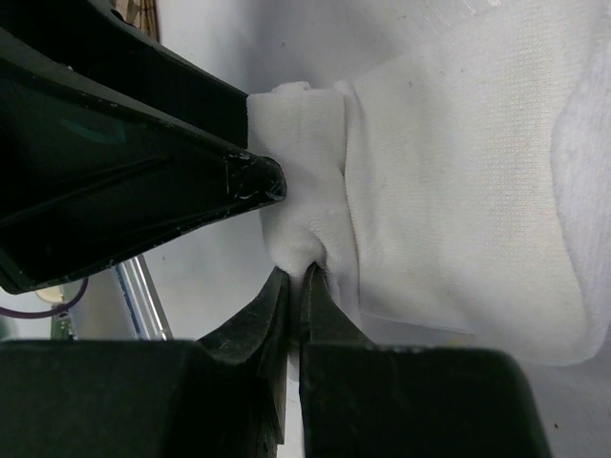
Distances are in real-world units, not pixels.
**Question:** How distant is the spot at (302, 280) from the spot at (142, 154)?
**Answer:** Estimated: 2.5 inches.

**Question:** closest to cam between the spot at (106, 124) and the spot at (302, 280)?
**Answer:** Pretty sure it's the spot at (106, 124).

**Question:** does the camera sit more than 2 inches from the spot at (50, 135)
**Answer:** yes

